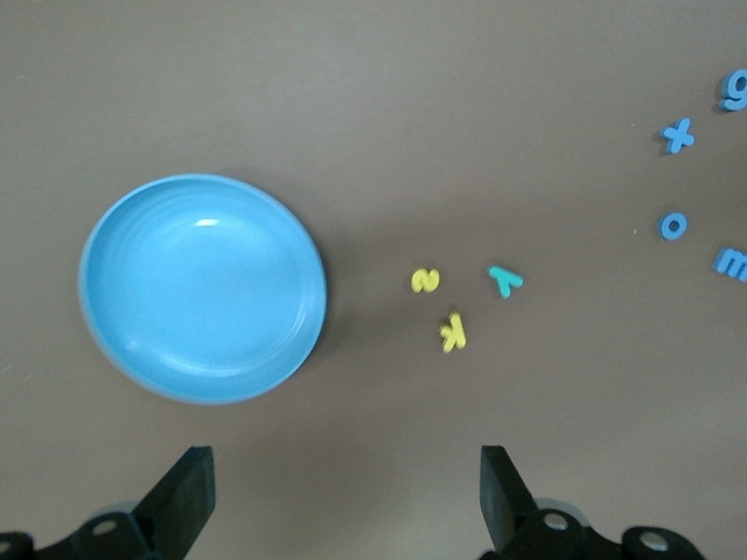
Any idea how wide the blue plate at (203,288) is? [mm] about 197 mm
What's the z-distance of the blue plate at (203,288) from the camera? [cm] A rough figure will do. about 39 cm
